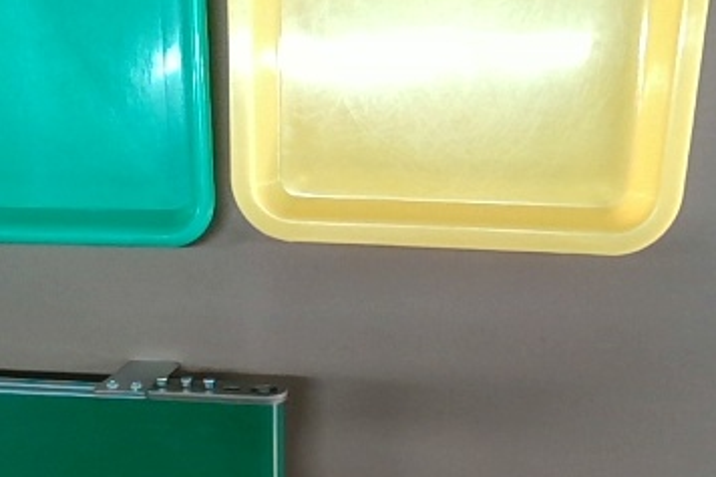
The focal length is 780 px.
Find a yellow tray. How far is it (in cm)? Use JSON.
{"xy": [467, 51], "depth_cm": 46.0}
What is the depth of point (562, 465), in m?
0.52
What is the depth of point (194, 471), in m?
0.47
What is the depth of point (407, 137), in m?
0.48
